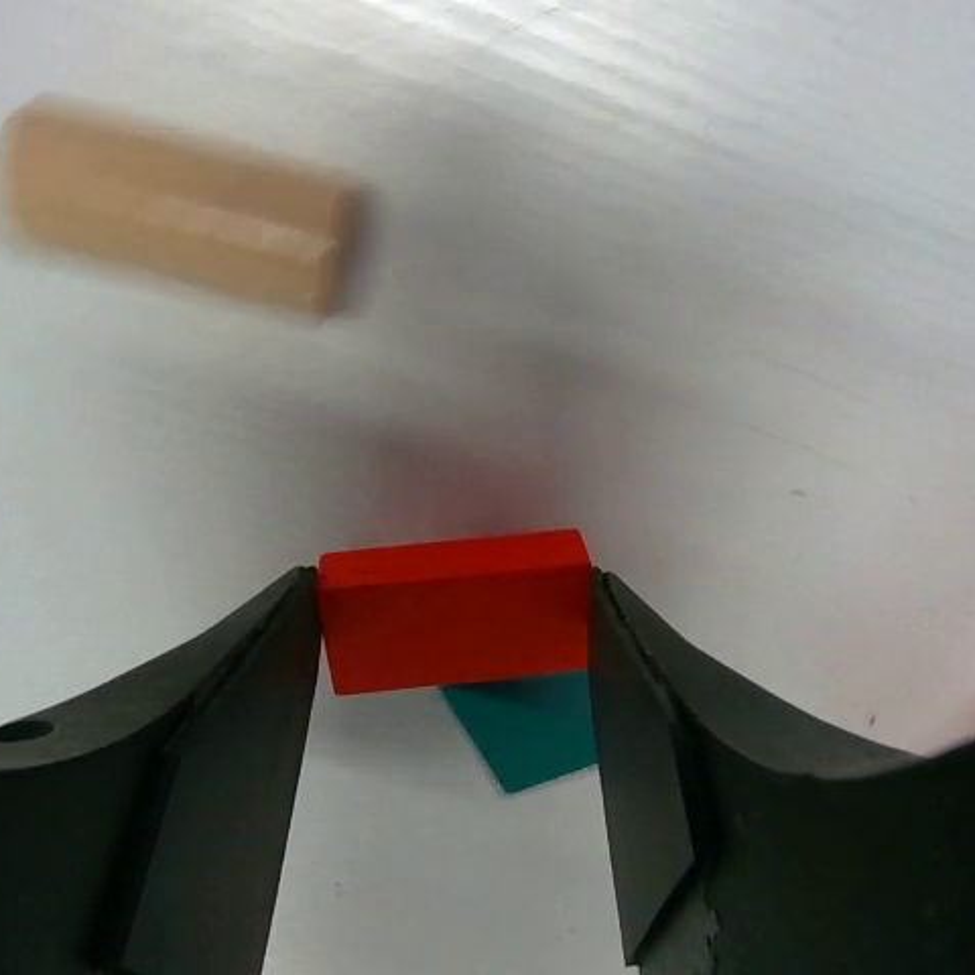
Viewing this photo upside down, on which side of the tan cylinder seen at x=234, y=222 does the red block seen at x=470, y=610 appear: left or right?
Left.

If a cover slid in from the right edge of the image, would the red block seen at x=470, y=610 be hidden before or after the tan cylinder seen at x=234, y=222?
Before.

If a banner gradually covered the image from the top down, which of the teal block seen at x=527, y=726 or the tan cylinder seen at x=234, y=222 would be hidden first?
The tan cylinder.

